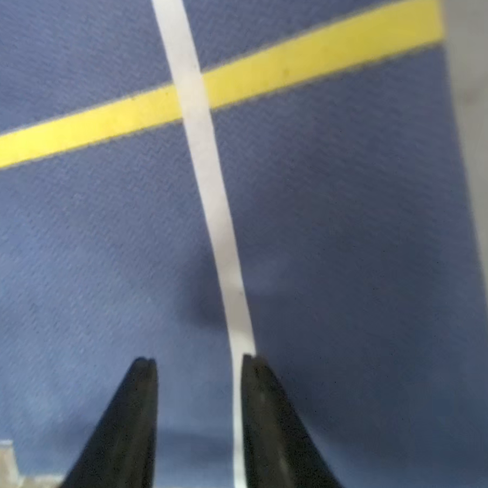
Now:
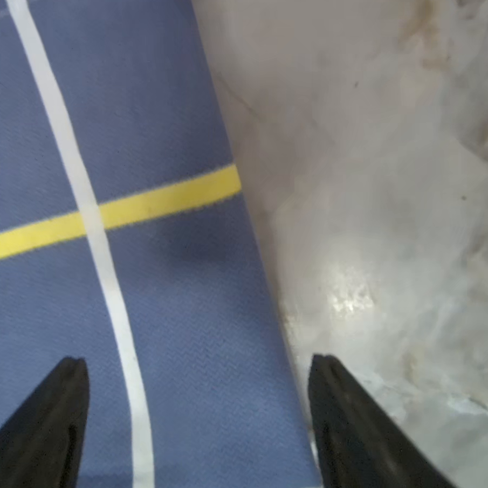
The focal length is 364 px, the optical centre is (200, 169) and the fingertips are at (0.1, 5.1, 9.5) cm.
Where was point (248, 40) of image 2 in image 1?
out of view
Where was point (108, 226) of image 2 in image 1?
[215, 104]
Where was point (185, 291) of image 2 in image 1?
[335, 200]
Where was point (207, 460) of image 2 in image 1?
[346, 443]
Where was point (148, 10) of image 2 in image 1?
out of view
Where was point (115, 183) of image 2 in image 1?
[231, 33]
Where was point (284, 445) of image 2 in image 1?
[474, 443]
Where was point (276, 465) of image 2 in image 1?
[458, 469]
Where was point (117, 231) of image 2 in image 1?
[230, 111]
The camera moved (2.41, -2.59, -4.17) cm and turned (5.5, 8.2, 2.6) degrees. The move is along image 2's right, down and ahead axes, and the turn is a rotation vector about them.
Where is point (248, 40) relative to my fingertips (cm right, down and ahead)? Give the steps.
Same point in image 1: out of view, so can't triangulate
Depth by eye ~ 12.7 cm
Right of the camera ~ 1.7 cm
Down from the camera ~ -4.2 cm
From the fingertips = (right, down, depth) - fingertips = (1.7, -4.2, 12.7) - (0.1, 5.1, 9.5) = (1.6, -9.3, 3.2) cm
Between the fingers? no
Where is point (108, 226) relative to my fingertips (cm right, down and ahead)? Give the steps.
Same point in image 1: (215, 104)
Lens distortion: small, but non-square pixels can throw off triangulation
Depth by eye ~ 13.3 cm
Right of the camera ~ -3.4 cm
Down from the camera ~ 1.9 cm
From the fingertips = (right, down, depth) - fingertips = (-3.4, 1.9, 13.3) - (0.1, 5.1, 9.5) = (-3.5, -3.2, 3.8) cm
Between the fingers? no
